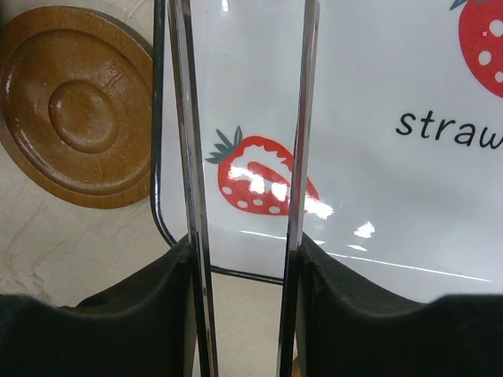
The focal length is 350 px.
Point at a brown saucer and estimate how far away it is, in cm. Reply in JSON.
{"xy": [69, 70], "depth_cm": 18.1}
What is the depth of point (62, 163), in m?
0.20
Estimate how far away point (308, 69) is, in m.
0.17
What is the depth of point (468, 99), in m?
0.17
